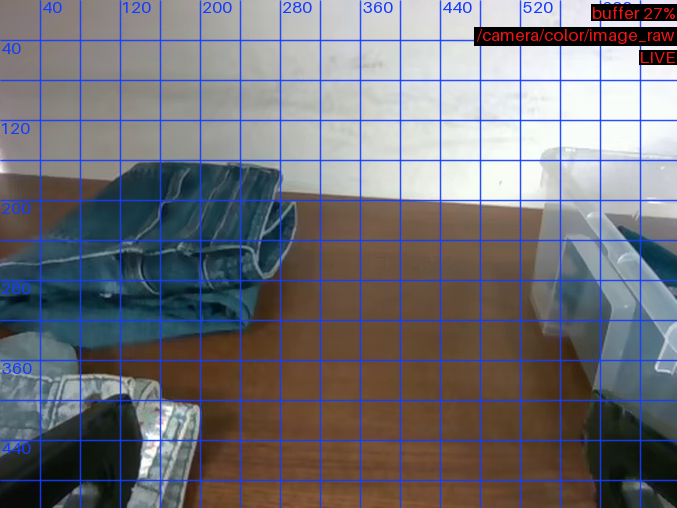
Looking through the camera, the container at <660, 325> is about 18.5cm away.
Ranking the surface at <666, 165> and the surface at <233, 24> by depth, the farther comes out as the surface at <233, 24>.
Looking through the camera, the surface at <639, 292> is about 20.7cm away.
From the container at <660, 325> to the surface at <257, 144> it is 52.2cm.
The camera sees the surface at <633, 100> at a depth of 52.5cm.
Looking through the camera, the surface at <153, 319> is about 36.9cm away.
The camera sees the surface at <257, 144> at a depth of 61.2cm.
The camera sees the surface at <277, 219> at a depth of 44.4cm.
